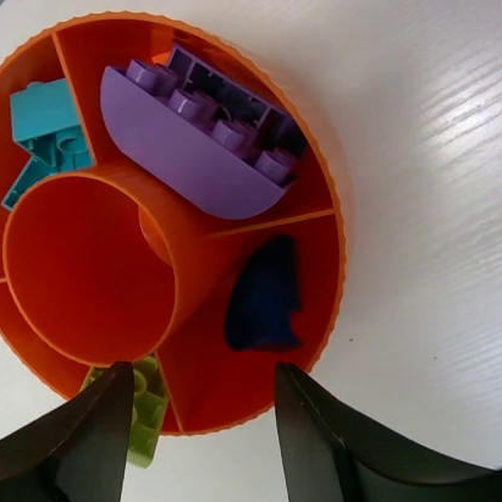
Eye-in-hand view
The small blue lego at (44, 115) stays put; if you carried the purple rounded brick at (142, 72) there, would you move it right or left across the image?
A) right
B) left
B
Is 5 centimeters forward too far, in the sense that the gripper's fingertips would go past the small blue lego at (44, 115)?
A) No
B) Yes
A
